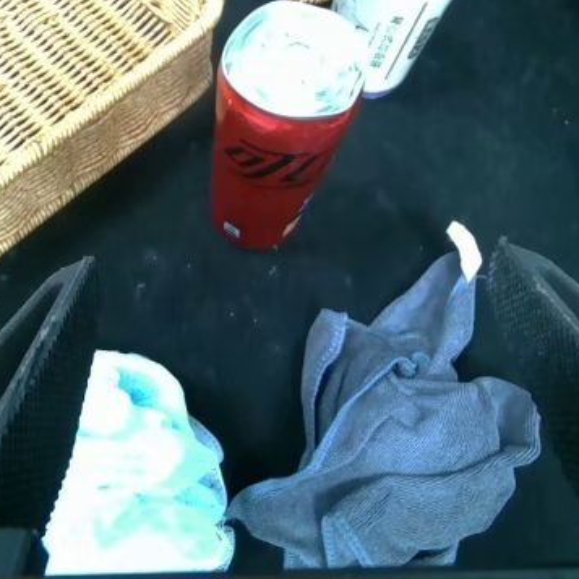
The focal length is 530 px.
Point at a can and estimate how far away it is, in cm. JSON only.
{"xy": [289, 73], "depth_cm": 19.2}
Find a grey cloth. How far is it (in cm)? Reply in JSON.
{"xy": [401, 487], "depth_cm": 26.5}
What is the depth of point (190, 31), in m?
0.282
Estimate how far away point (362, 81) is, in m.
0.195
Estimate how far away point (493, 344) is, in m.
0.325
